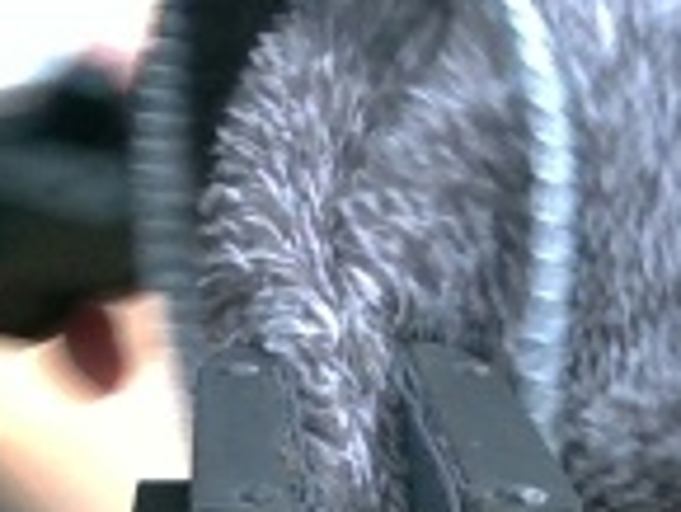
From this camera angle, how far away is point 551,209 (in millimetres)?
99

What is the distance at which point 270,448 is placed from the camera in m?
0.080

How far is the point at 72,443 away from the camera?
0.853 ft

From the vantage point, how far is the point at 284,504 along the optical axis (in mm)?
72

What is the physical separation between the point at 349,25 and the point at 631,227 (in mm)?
39

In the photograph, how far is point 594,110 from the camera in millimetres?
104

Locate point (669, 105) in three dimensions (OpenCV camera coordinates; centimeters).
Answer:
(3.1, -1.4, 10.3)

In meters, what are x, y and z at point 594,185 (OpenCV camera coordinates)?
(0.024, -0.007, 0.103)

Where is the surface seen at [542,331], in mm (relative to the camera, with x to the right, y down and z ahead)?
(19, 7, 101)

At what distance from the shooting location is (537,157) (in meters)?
0.100

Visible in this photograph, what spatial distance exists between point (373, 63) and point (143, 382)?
181 mm

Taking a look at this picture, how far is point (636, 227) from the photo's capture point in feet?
0.335

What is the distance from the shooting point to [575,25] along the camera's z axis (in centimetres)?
10.6

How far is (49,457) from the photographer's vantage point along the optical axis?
25.6 centimetres
